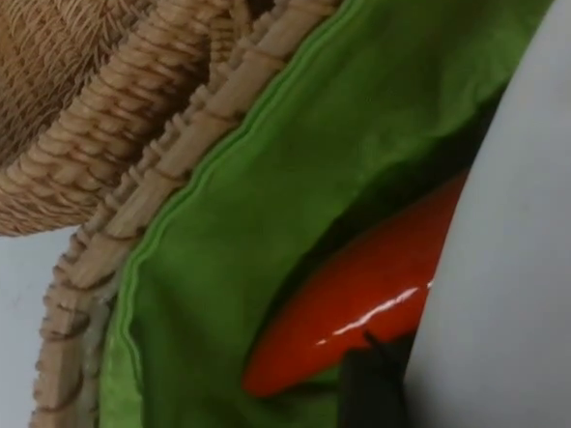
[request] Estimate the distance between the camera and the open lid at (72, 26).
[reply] 27.3 centimeters
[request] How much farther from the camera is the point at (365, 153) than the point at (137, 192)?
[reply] 4.5 centimeters
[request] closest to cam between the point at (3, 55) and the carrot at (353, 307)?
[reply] The carrot at (353, 307)
